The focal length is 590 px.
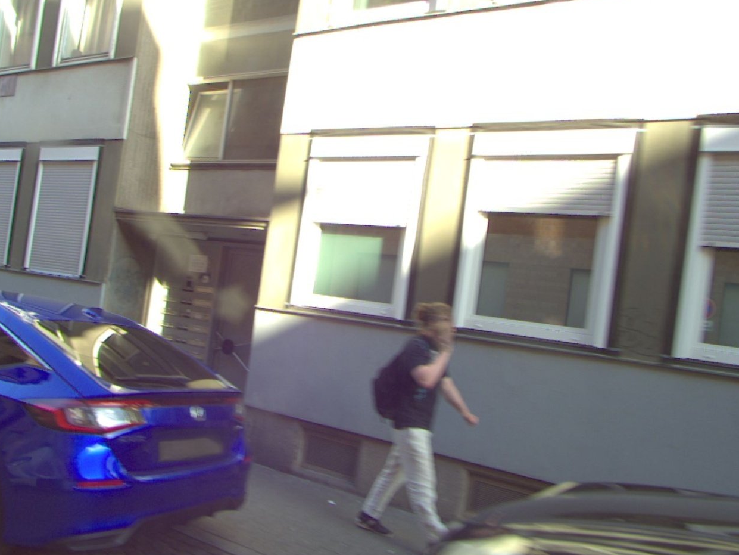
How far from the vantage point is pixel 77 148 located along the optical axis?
288 inches

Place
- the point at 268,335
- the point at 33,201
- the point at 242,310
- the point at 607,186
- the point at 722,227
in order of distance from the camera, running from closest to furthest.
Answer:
the point at 722,227 → the point at 607,186 → the point at 268,335 → the point at 242,310 → the point at 33,201

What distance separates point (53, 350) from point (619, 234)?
403 centimetres

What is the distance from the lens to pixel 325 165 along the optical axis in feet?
19.0

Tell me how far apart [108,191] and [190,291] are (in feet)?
5.08

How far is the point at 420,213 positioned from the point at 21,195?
5.80 m

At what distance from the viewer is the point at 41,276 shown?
24.1 ft

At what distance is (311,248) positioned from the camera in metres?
5.82

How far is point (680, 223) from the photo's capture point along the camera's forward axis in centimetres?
453

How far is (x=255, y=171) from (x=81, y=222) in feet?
7.73

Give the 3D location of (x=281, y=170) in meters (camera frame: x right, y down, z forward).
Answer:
(-0.90, -1.05, 5.98)

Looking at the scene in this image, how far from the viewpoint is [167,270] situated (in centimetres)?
751

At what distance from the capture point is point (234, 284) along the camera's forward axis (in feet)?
23.2

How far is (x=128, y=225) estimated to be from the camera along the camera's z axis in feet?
23.3

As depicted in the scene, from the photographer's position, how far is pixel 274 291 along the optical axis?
19.2 feet

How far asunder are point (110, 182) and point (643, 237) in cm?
576

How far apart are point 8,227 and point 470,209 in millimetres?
6460

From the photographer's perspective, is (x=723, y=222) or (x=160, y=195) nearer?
(x=723, y=222)

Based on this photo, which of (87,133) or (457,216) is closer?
(457,216)

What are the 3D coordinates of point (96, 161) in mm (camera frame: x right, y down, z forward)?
(-3445, -1413, 7150)

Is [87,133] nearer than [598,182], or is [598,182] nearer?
[598,182]

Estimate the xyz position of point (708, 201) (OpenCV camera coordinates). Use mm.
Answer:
(2364, -505, 4491)

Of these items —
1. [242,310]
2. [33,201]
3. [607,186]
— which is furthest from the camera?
[33,201]
